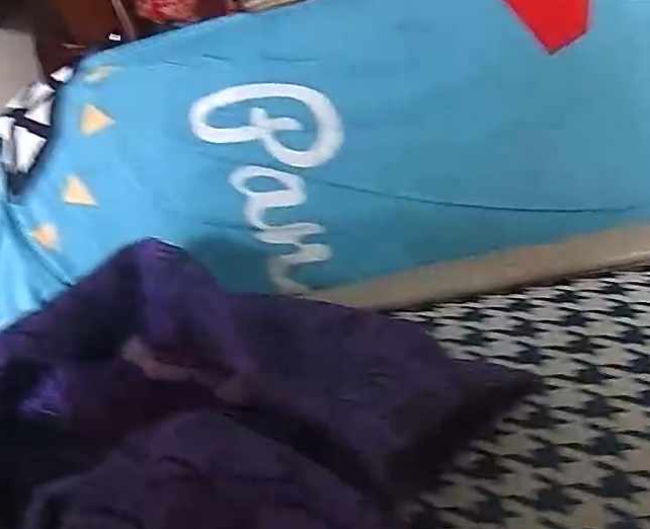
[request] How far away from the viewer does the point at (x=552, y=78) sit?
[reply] 0.409m, roughly.
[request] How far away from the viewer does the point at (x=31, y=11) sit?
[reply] 1.736m, roughly.
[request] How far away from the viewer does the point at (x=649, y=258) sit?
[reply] 0.385m, roughly.
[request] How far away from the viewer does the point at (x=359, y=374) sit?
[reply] 0.300m, roughly.
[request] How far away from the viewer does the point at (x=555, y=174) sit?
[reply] 0.417m, roughly.
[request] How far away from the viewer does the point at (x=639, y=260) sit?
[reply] 0.386m, roughly.
